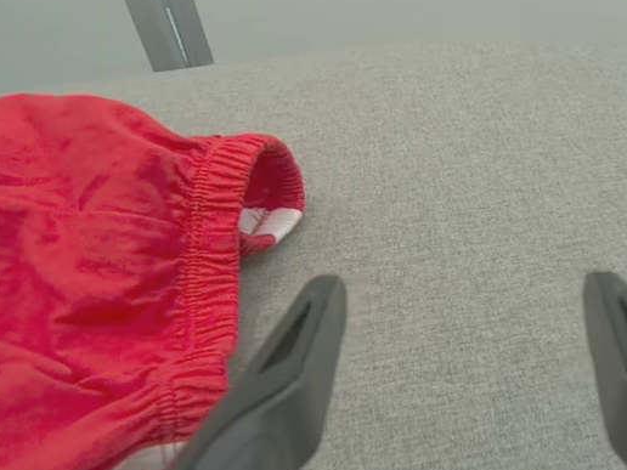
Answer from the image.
If you measured from the camera, would the surface at (x=60, y=190) or the surface at (x=213, y=96) be closer?

The surface at (x=60, y=190)

Between the surface at (x=591, y=34) and the surface at (x=391, y=300), which is nearer the lens?

The surface at (x=391, y=300)

I'd like to know which is nearer the camera: the surface at (x=388, y=261) or the surface at (x=622, y=50).

The surface at (x=388, y=261)

Estimate the camera's range to the surface at (x=571, y=407). Measure in metres.

0.183 m

distance from the surface at (x=391, y=300) to the surface at (x=213, y=96) (metres)?

0.210 m

